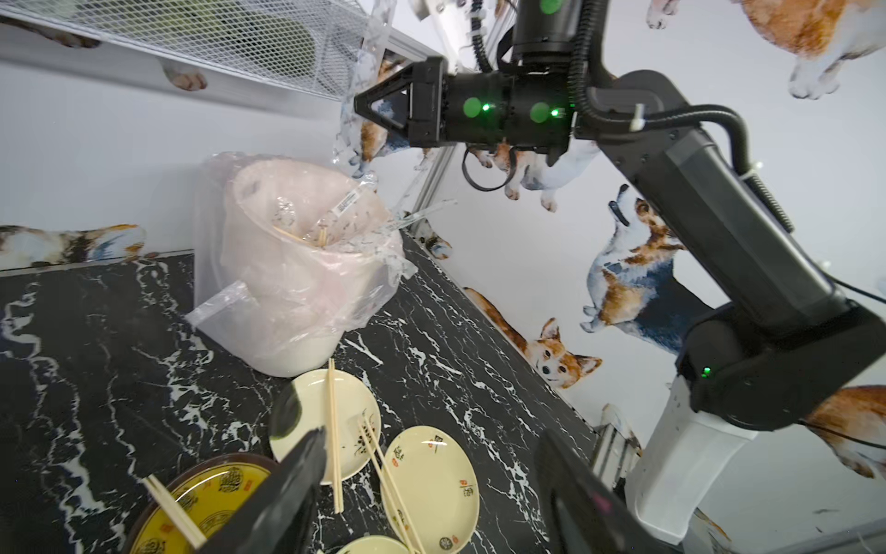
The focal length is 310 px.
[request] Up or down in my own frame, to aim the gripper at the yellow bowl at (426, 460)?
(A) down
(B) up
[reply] A
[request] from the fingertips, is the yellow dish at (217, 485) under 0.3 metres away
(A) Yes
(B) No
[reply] B
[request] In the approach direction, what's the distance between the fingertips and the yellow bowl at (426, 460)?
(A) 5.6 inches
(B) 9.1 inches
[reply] B
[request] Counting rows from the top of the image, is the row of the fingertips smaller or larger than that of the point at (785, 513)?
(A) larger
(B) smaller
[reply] B
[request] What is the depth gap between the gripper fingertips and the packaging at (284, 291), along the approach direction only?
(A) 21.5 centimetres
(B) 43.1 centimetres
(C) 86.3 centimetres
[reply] A
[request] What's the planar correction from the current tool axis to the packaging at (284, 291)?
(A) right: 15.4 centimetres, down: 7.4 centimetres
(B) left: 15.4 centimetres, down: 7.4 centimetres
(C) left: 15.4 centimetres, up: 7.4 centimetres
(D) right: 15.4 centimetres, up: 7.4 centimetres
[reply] B
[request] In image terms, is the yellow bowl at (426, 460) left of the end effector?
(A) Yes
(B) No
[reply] A
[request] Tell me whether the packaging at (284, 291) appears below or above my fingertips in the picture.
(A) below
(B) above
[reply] B
